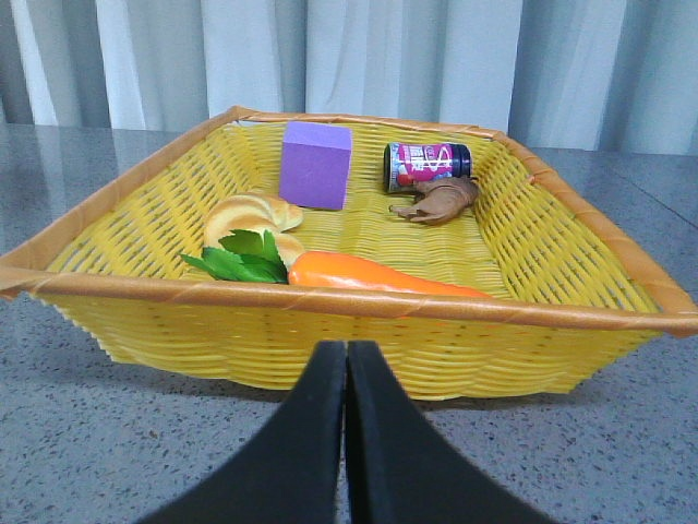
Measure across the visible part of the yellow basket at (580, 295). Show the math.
True span ≈ 28.8 cm
Opposite edges: (41, 231), (670, 279)
Apparent span = sqrt((670 - 41)^2 + (279 - 231)^2) = 631 px
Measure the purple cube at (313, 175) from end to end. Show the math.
True span ≈ 8.0 cm
Opposite edges: (310, 207), (320, 123)
Apparent span = sqrt((320 - 310)^2 + (207 - 123)^2) = 85 px
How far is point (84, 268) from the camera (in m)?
0.260
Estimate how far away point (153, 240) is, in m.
0.327
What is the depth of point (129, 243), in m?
0.302
